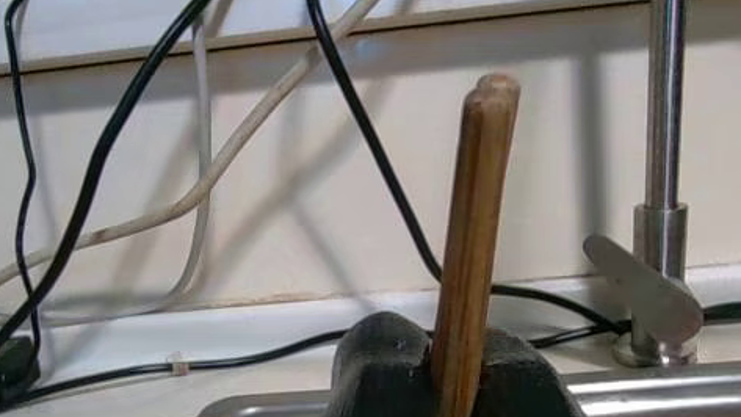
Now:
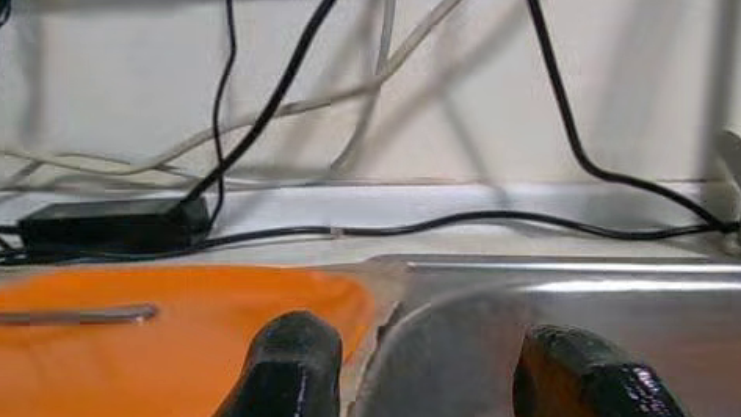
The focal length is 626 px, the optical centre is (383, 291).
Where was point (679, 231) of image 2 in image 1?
[570, 335]
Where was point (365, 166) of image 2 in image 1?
[215, 287]
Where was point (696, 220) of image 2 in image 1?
[586, 322]
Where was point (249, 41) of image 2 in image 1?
[59, 159]
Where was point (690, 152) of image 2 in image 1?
[569, 247]
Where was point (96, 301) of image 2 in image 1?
out of view
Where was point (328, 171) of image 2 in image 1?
[171, 296]
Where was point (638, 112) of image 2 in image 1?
[509, 207]
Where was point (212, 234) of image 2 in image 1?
[41, 381]
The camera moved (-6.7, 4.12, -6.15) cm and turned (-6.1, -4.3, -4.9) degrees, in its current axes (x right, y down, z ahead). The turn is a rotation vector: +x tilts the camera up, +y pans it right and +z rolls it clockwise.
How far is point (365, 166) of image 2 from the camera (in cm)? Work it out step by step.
Same point in image 1: (215, 287)
Lens distortion: small
Corrected for the turn = (215, 287) rotated by (6.1, 4.3, 4.9) degrees = (267, 208)
Disparity in x = 267 - 365 = -98 px
Pixels from centre = 267 - 383 = -116 px
Depth = (focal length * move right - pixels from centre * move ahead) / disparity = (626 * (-6.7) - (-116) * (-6.15)) / (-98) = (-4194.2 - 713.4) / (-98) = -4907.6 / (-98) = 50.1 cm
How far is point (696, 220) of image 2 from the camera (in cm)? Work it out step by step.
Same point in image 1: (586, 322)
Lens distortion: small
Corrected for the turn = (586, 322) rotated by (6.1, 4.3, 4.9) degrees = (638, 275)
Disparity in x = 638 - 696 = -58 px
Pixels from centre = 638 - 383 = 255 px
Depth = (focal length * move right - pixels from centre * move ahead) / disparity = (626 * (-6.7) - 255 * (-6.15)) / (-58) = (-4194.2 - (-1568.25)) / (-58) = -2625.95 / (-58) = 45.3 cm
